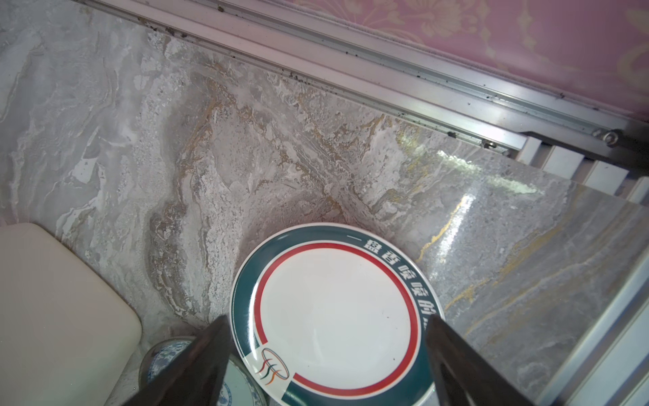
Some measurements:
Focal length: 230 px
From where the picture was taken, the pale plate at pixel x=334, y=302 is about 20 centimetres away.
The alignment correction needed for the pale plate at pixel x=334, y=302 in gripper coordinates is 1 centimetre to the right and 8 centimetres down.
